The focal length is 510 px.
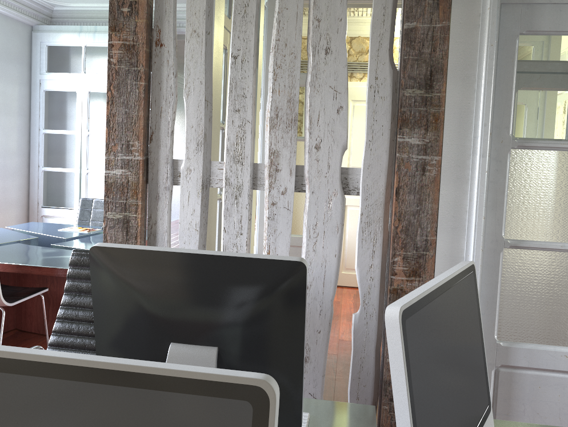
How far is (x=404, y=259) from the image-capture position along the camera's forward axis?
83.6 inches

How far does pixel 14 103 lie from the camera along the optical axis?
5459 millimetres

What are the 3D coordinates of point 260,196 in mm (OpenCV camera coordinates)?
(-211, -156, 4496)

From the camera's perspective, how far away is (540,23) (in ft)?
6.54

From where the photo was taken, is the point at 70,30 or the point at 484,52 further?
the point at 70,30

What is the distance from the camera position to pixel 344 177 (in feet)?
7.16

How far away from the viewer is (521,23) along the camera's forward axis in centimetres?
200

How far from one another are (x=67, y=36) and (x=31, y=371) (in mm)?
5904

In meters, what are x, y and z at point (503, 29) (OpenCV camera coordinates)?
(0.89, -0.74, 2.02)

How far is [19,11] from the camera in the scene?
17.4 ft

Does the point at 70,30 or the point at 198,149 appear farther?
the point at 70,30

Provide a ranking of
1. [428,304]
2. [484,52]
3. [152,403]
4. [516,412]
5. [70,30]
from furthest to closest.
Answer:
[70,30] → [516,412] → [484,52] → [428,304] → [152,403]

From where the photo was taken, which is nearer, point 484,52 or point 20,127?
point 484,52

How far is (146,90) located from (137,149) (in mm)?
268

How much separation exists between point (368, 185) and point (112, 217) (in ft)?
3.77

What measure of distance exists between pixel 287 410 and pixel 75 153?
17.3ft

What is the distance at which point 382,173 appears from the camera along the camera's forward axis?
2143mm

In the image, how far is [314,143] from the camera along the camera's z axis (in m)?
2.17

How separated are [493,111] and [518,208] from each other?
1.35 feet

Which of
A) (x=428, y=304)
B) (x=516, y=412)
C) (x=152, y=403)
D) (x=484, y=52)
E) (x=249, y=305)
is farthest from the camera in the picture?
(x=516, y=412)

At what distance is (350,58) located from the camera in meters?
5.50

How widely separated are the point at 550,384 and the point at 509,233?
65 cm

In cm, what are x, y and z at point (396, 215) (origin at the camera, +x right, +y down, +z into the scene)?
(47, 1, 211)
